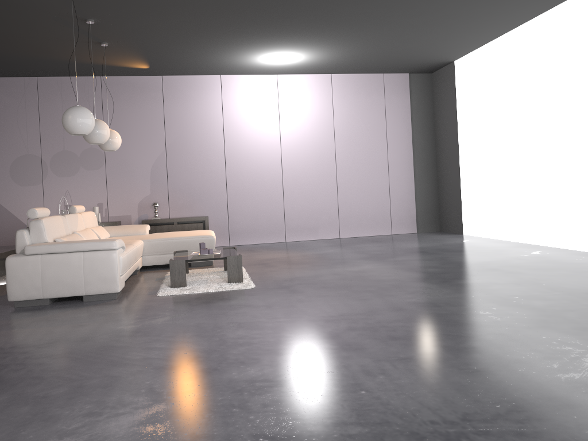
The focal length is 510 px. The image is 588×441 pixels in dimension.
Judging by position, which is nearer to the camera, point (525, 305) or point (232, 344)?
point (232, 344)

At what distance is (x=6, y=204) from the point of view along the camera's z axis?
828 cm

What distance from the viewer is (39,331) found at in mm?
3552

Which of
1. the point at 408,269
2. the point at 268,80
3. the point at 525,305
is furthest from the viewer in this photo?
the point at 268,80

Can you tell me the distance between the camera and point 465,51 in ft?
26.8

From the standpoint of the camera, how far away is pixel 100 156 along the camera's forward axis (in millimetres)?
8542

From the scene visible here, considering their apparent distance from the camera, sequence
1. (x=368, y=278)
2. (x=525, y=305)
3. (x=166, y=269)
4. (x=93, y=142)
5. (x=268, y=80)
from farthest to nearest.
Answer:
(x=268, y=80)
(x=166, y=269)
(x=93, y=142)
(x=368, y=278)
(x=525, y=305)

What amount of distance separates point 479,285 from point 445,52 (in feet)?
16.4

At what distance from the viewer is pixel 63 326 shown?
12.0 feet

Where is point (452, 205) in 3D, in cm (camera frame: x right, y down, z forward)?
(284, 19, 911)

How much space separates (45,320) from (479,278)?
369 cm

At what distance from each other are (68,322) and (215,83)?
5.89 metres

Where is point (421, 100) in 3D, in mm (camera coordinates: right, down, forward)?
(2400, -1796, 9598)

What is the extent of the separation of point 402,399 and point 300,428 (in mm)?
469

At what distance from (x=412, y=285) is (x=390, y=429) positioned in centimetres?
274

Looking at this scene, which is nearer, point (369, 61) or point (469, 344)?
point (469, 344)

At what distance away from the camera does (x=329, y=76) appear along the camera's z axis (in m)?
9.26

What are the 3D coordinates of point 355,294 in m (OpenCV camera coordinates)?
(0.51, 0.83, 4.24)

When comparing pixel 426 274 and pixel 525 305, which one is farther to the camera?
pixel 426 274

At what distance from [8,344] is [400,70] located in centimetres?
779

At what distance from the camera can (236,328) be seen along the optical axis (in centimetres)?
334

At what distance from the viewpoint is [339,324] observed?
3.30 m

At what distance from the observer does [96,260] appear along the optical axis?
4508mm
